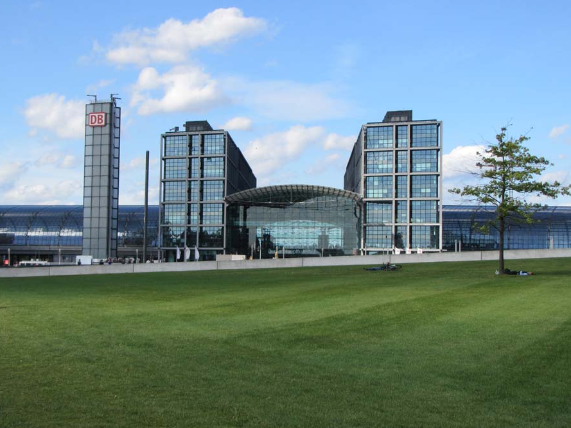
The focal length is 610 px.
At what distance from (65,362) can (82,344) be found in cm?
200

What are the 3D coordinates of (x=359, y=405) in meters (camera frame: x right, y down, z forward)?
(1.05, 2.74, 8.71)

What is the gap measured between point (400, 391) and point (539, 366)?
3.41 meters

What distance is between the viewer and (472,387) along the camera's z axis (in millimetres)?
9890

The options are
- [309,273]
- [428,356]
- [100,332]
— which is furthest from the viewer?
[309,273]

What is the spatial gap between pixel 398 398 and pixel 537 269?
3969cm

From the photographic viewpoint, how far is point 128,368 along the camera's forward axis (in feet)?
36.1

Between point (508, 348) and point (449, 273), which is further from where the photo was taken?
point (449, 273)

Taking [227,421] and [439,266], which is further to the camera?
[439,266]

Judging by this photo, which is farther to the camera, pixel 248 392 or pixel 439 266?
pixel 439 266

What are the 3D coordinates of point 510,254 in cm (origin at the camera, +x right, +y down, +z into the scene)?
(2121, 382, 5750)

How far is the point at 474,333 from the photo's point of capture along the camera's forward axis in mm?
15090

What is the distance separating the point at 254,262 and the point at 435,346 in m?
46.4

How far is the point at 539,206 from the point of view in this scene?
39.1 metres

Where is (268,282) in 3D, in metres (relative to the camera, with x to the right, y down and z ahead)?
(-1.07, 4.18, 37.34)

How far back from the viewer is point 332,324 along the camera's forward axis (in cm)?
1657

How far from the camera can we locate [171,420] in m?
7.89

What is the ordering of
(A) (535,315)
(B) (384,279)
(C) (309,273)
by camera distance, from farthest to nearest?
1. (C) (309,273)
2. (B) (384,279)
3. (A) (535,315)

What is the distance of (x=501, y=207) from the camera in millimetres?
37514

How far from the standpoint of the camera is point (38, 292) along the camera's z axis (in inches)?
1173

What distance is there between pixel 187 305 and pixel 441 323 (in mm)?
9469

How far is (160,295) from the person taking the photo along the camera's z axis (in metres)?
27.1

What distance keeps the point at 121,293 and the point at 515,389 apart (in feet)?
72.0
